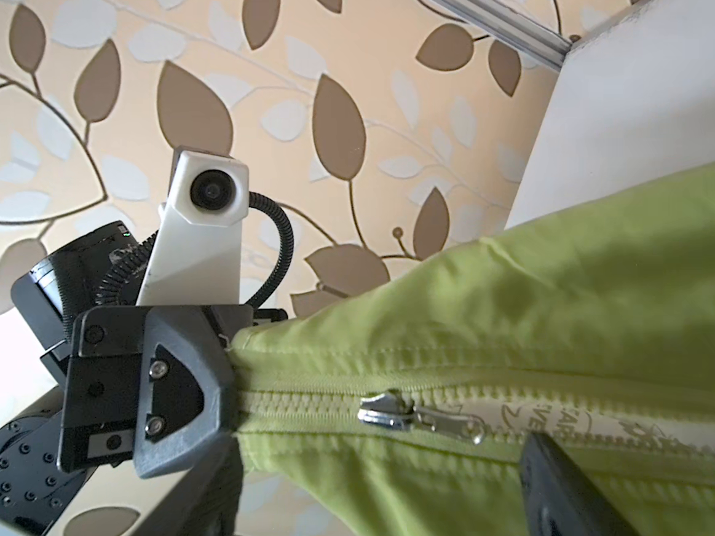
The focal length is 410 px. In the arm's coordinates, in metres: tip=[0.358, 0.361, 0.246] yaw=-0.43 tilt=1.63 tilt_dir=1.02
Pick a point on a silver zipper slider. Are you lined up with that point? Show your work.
Silver zipper slider: pixel (388, 411)
Where the gripper would land if lowered vertically: right of the picture
Offset right in the picture ~ -0.008 m
Offset up in the picture ~ 0.024 m
Picture right, in the arm's axes = (cos(yaw), sin(yaw)) = (cos(-0.43), sin(-0.43)) = (0.909, -0.417)
Picture up, in the arm's axes = (-sin(yaw), cos(yaw)) = (0.417, 0.909)
Move = offset right * picture right + offset up * picture up = -0.008 * (0.909, -0.417) + 0.024 * (0.417, 0.909) = (0.003, 0.025) m
New position = tip + move = (0.358, 0.361) + (0.003, 0.025) = (0.361, 0.386) m
Distance to move = sqrt(0.003**2 + 0.025**2) = 0.025 m
Lined up (within 0.02 m)? 0.025 >= 0.02, so no
